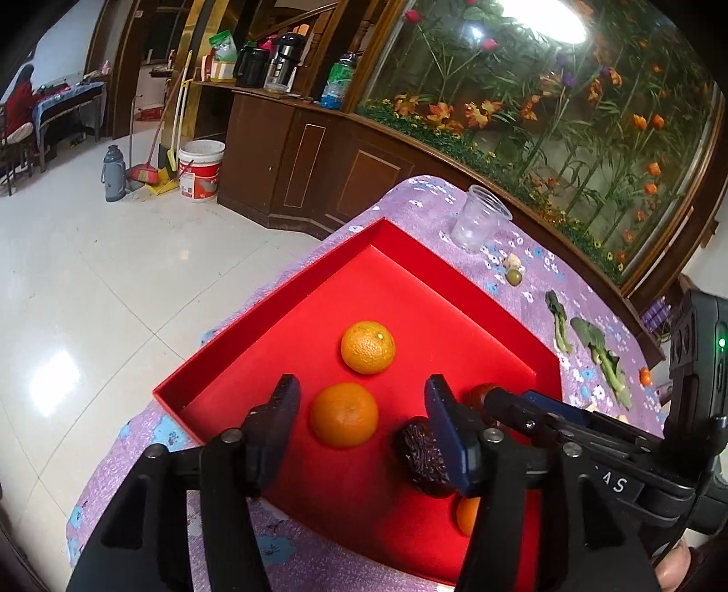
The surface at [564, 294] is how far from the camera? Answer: around 19.0 inches
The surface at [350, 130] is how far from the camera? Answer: around 45.9 inches
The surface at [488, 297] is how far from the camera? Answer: around 9.6 inches
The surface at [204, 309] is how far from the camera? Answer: around 40.1 inches
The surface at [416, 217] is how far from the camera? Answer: around 14.9 inches
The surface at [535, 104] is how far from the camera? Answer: around 32.8 inches
